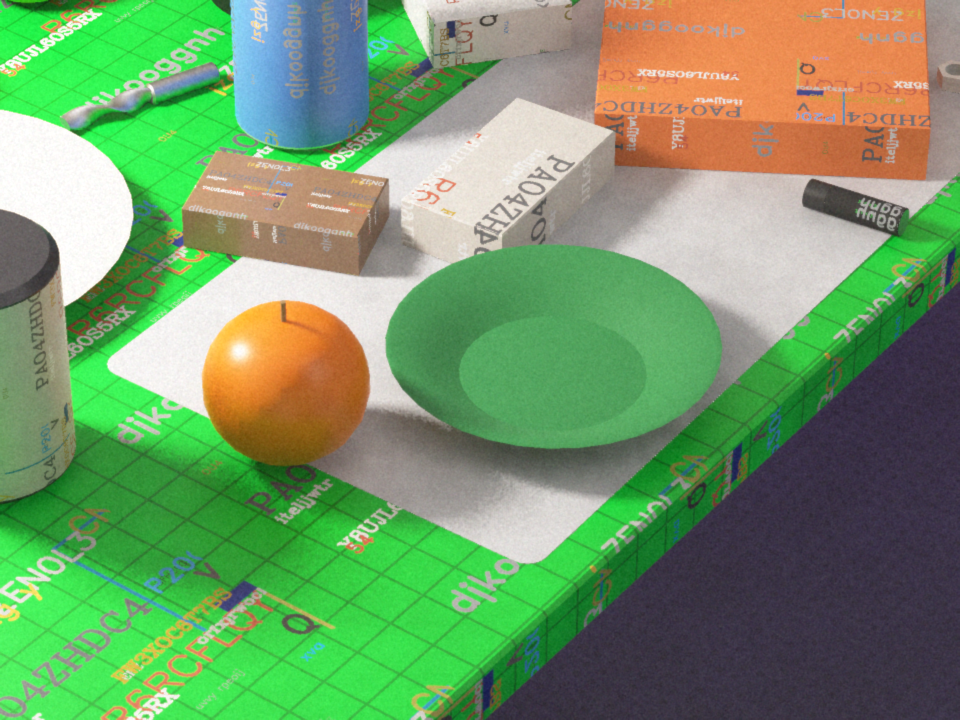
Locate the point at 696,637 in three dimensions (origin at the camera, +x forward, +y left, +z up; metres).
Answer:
(2.559, -0.158, -0.202)

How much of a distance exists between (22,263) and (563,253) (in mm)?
280

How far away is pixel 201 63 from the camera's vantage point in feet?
5.837

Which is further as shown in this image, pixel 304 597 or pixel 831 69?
pixel 831 69

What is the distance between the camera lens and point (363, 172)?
1.702 meters

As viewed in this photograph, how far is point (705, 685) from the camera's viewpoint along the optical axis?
2.518 meters

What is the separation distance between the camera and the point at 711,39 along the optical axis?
174.1 centimetres

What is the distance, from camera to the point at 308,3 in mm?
1661

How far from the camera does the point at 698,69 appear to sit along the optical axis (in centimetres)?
171.9

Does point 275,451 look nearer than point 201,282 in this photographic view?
Yes

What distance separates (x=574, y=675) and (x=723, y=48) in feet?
2.889

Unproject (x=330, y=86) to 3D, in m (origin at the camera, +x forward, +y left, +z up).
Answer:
(1.693, 0.072, 0.132)

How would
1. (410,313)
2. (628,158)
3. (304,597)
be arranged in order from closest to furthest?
1. (304,597)
2. (410,313)
3. (628,158)

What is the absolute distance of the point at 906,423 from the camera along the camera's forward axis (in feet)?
9.052

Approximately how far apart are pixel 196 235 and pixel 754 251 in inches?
10.33

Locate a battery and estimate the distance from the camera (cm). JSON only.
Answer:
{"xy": [855, 207], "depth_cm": 166.1}

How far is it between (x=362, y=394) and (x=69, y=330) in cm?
17.1

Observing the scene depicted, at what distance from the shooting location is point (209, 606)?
1451 mm
